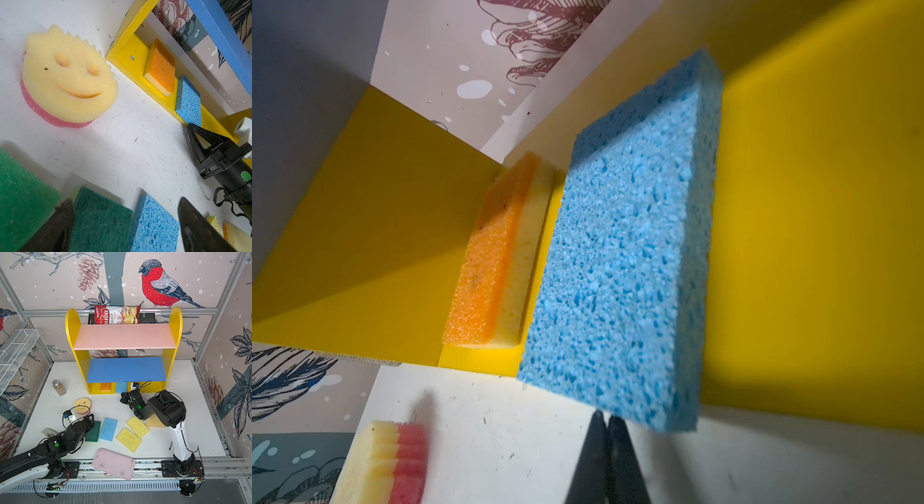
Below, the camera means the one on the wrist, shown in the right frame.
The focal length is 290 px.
How far does the shelf near <868, 226> sit from the orange sponge near <485, 271>?
=> 6.8 inches.
Before I go further, how long is the blue sponge near <625, 253>?
=> 4.7 inches.
Depth estimate for the blue sponge near <625, 253>, please.
=> 3.9 inches.
Which of the two, the orange sponge near <485, 271> or the shelf near <868, 226>, is further from the camera?
=> The orange sponge.
